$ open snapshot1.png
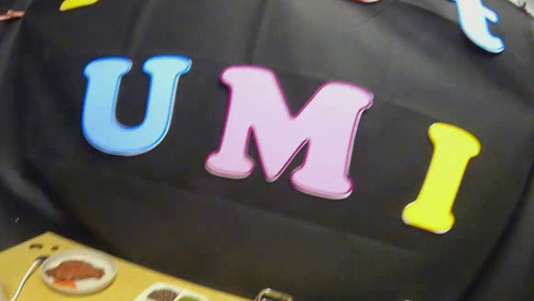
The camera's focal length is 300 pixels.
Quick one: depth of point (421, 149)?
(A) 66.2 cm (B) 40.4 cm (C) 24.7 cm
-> (A)
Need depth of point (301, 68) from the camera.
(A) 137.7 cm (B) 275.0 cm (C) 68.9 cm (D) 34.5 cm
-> (C)
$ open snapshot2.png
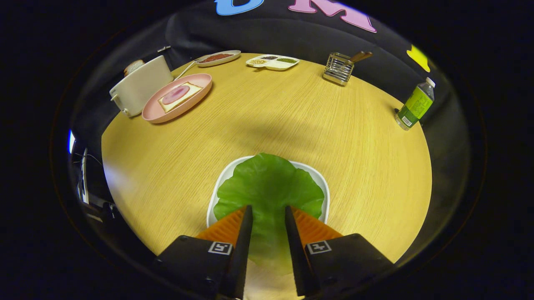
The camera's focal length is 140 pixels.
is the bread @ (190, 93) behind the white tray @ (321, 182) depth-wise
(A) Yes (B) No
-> (A)
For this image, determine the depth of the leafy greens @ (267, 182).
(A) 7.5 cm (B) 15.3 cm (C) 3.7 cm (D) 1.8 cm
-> (B)
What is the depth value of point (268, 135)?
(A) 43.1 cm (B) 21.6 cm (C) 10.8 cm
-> (B)
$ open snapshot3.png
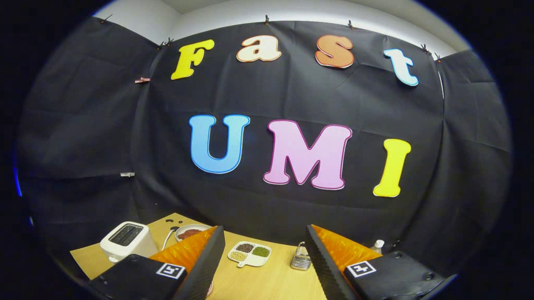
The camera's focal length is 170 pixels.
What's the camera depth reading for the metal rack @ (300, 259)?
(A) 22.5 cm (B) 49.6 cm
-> (B)
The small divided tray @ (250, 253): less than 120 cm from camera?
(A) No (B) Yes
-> (B)
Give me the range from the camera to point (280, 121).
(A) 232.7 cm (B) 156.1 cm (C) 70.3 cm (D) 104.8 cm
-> (C)
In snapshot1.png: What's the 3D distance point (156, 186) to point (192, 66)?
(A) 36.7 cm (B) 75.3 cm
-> (A)
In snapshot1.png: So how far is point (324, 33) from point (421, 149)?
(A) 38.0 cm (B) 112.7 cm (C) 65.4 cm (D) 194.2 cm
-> (A)
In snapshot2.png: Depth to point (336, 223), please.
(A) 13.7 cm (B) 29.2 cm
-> (A)
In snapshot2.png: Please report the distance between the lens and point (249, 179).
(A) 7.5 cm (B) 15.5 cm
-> (B)
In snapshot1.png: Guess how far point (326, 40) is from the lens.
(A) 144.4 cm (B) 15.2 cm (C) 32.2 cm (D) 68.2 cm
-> (D)
